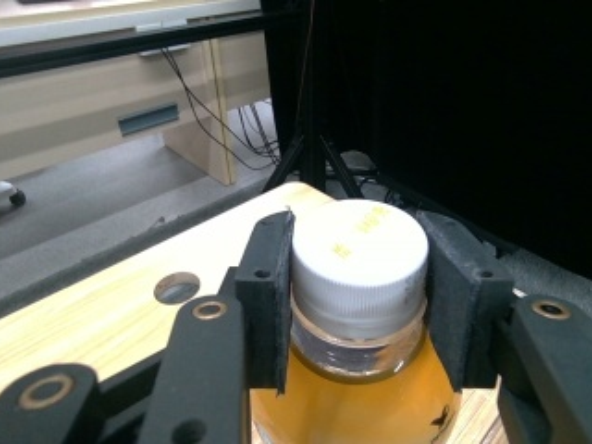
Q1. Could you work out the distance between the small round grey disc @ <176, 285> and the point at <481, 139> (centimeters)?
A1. 110.3 cm.

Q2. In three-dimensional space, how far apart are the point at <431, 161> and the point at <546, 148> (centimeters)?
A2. 37.5 cm.

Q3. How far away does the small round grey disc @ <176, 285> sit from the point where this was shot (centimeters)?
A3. 44.7 cm.

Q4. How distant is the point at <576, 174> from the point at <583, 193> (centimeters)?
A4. 5.8 cm.

